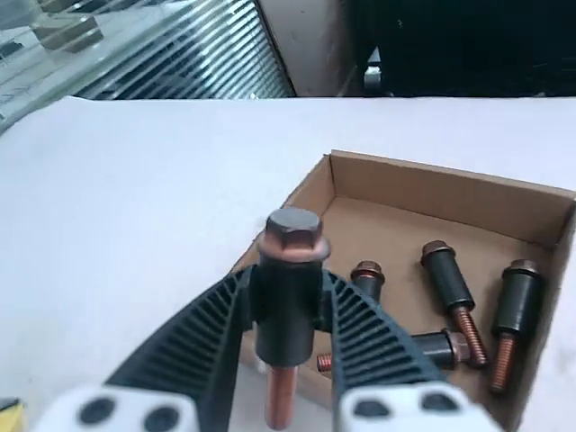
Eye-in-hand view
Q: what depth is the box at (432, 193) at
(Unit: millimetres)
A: Close to 272 mm.
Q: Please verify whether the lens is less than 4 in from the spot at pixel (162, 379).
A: Yes
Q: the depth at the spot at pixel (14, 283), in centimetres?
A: 34.4 cm.
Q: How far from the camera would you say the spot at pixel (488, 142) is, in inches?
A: 13.2 in.
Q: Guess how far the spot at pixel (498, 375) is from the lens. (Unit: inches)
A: Somewhere near 7.5 in.
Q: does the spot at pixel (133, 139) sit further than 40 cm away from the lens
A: Yes
